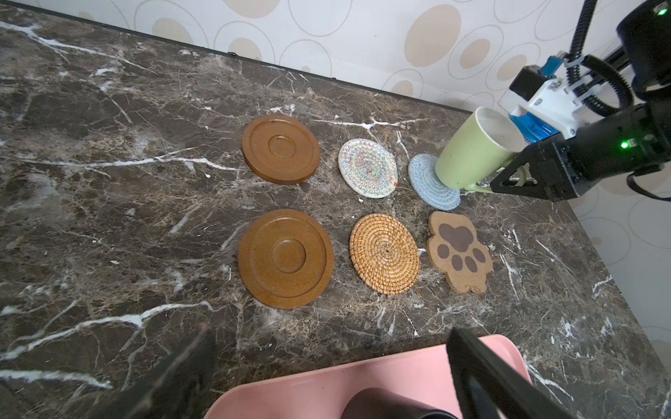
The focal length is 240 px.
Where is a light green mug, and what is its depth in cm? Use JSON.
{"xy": [472, 152], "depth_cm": 33.7}
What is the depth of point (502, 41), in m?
0.47
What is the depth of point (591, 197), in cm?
55.8
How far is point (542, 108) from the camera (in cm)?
27.3
